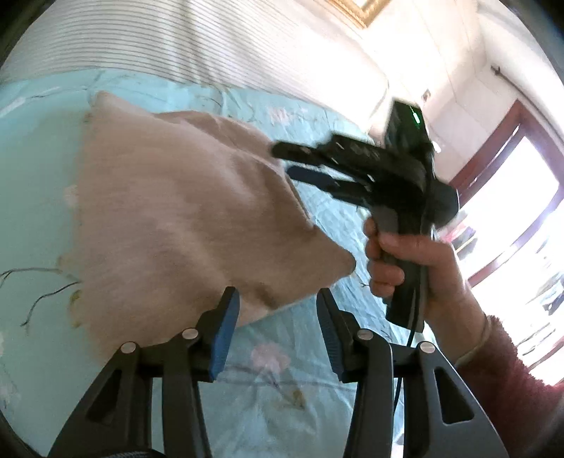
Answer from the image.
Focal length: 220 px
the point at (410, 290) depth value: 0.143 m
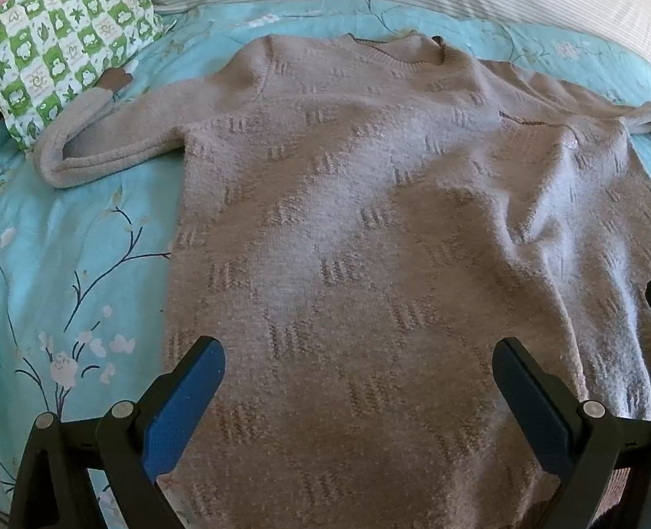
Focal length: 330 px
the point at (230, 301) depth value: 0.145 m
